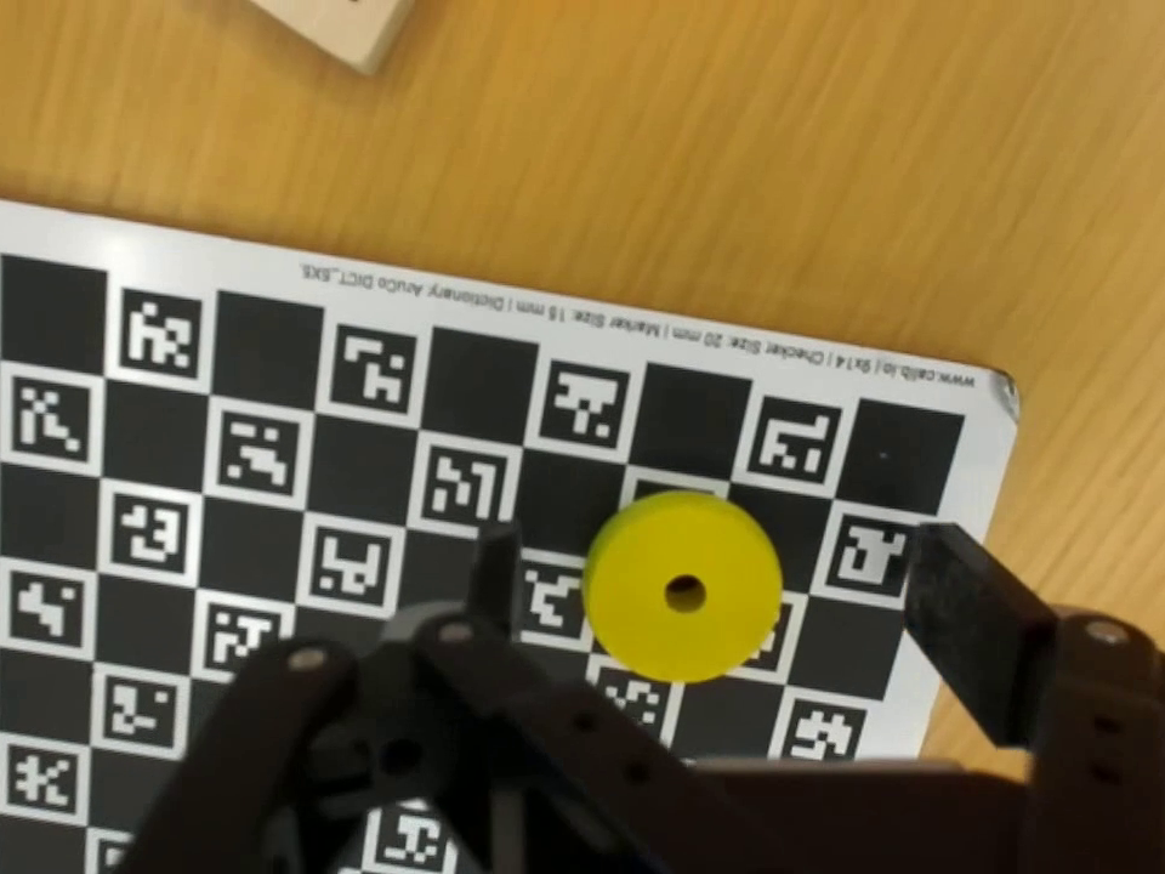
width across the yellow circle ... 36 millimetres
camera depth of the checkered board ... 170 millimetres
